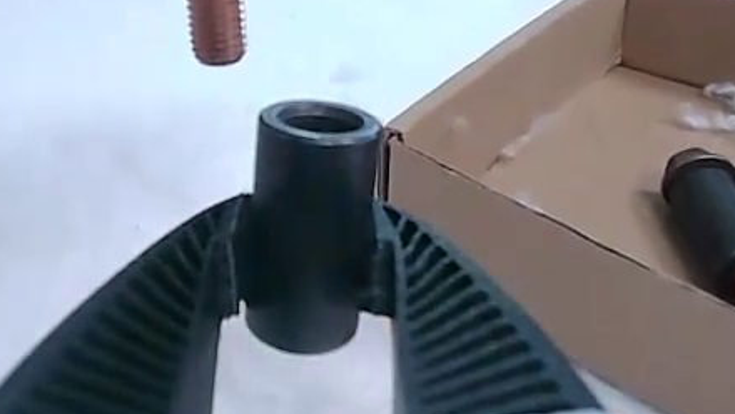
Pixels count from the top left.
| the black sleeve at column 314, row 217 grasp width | 2.2 centimeters. |
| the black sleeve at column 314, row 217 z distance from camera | 11.6 centimeters. |
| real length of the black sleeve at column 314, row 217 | 4.2 centimeters. |
